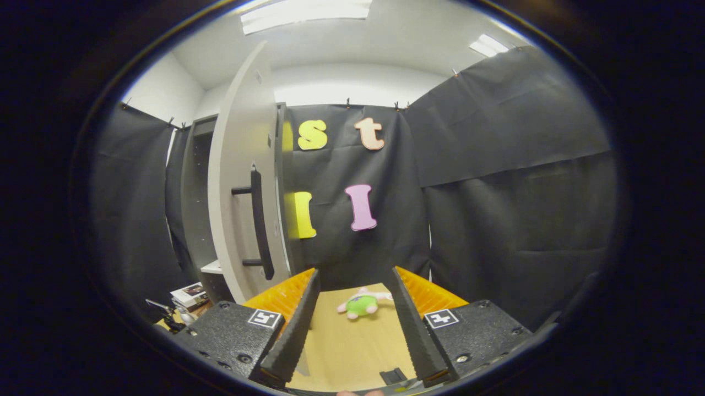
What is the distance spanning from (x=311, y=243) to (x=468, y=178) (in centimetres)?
95.2

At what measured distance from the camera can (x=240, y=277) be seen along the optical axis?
0.494ft

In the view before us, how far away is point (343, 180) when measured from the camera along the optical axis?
3.446 feet

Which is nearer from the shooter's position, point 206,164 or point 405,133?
point 206,164

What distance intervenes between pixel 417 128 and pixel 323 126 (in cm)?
62.9

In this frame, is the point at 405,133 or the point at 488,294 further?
the point at 405,133

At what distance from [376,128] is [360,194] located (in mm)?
536

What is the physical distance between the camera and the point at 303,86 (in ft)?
3.508

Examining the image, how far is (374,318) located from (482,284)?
59.6 cm

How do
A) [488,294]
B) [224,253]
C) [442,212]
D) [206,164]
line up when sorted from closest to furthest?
[224,253], [206,164], [488,294], [442,212]

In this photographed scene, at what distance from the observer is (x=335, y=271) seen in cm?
100.4

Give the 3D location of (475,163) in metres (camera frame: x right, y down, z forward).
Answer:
(0.589, -0.216, 0.690)

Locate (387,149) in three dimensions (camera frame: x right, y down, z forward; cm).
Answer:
(22.2, -39.4, 109.2)

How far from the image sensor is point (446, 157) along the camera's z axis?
2.815 ft

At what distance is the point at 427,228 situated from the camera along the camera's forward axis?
3.547ft

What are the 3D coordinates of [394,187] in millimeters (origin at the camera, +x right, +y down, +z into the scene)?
(258, -108, 1094)

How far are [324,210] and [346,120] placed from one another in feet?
2.331

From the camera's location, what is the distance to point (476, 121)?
617 millimetres

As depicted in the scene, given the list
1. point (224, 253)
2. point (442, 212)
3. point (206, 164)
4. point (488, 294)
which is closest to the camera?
point (224, 253)

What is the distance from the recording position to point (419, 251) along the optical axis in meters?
1.077

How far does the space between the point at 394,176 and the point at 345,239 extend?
0.541 m

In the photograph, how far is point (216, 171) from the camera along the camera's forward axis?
14.0 centimetres

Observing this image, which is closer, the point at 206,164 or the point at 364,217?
the point at 206,164
